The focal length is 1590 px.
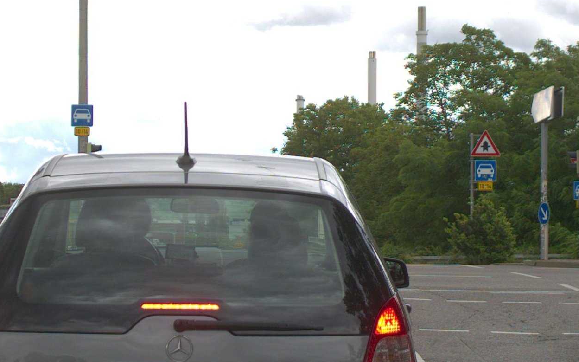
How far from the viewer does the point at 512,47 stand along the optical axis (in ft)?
246

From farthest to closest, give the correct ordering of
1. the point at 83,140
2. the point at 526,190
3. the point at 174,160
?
the point at 526,190
the point at 83,140
the point at 174,160

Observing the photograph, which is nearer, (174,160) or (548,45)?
(174,160)

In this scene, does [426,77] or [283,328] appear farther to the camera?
[426,77]

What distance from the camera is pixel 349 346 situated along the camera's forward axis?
5111mm

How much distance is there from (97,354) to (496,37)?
70.6 m

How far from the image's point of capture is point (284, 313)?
547 cm

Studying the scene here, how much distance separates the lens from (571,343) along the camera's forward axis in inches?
588

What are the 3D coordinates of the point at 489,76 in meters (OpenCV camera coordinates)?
(9.07, -4.69, 72.09)

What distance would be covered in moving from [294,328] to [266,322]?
0.42 ft

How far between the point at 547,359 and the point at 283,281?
8.50 meters

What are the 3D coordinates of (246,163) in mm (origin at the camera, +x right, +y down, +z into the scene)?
(-153, -62, 5670)

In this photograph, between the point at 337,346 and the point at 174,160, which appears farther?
the point at 174,160

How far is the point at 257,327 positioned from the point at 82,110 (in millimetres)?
38331

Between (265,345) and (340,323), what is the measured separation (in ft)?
0.92

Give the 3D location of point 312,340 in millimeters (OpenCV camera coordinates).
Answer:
(73, 506, 5086)

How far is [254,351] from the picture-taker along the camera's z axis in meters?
5.09

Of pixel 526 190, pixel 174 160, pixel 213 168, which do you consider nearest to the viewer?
pixel 213 168

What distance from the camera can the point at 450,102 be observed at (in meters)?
75.6

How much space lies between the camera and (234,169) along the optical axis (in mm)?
5723

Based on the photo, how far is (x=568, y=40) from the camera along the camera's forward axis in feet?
200

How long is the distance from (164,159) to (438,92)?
69.9 metres

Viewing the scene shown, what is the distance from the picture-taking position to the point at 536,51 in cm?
7404
